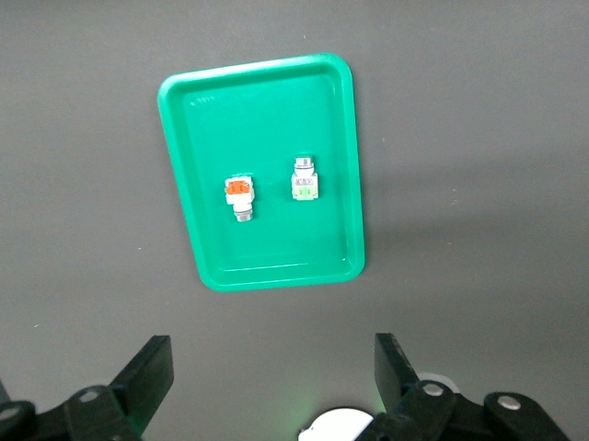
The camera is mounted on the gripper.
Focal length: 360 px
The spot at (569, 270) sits 56.1 centimeters from the camera.
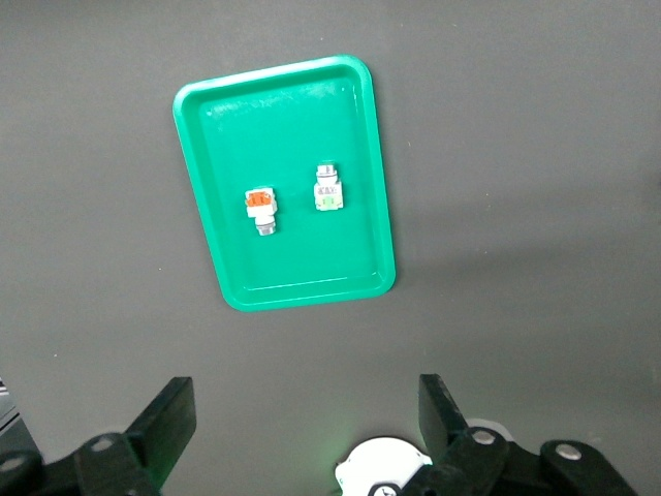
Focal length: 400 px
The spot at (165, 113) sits 55.4 centimeters from the camera.
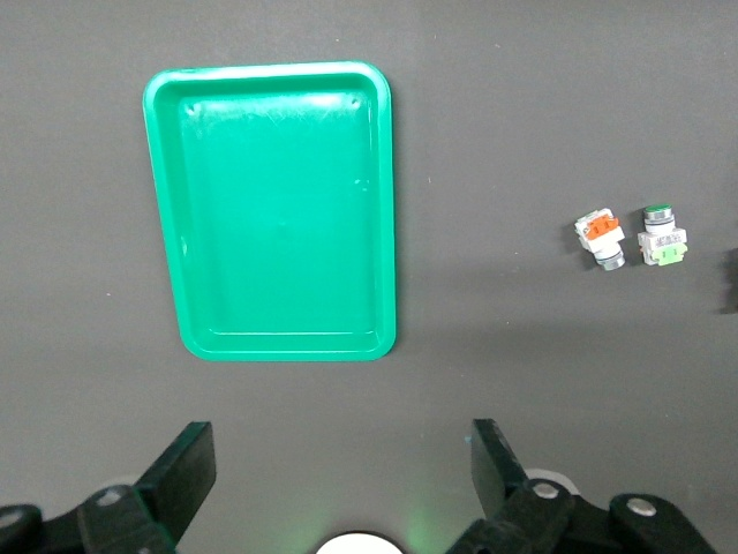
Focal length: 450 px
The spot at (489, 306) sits 54.0 centimeters from the camera.
